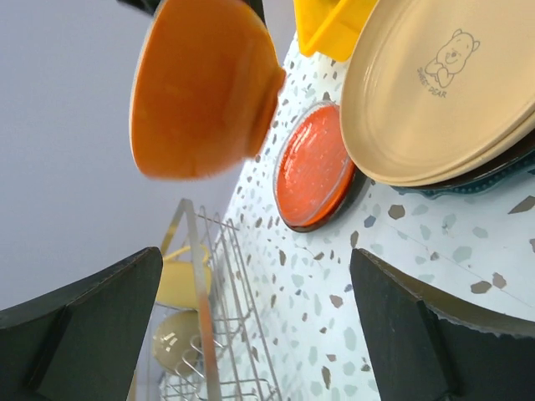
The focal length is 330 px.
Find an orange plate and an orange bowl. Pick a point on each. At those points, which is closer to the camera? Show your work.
Orange plate: at (314, 171), depth ≈ 40.2 cm
Orange bowl: at (209, 81), depth ≈ 14.2 cm
Comparison: 14.2 < 40.2
Closer to the camera: orange bowl
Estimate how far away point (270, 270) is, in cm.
46.4
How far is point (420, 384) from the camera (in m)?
0.082
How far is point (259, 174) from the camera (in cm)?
57.7
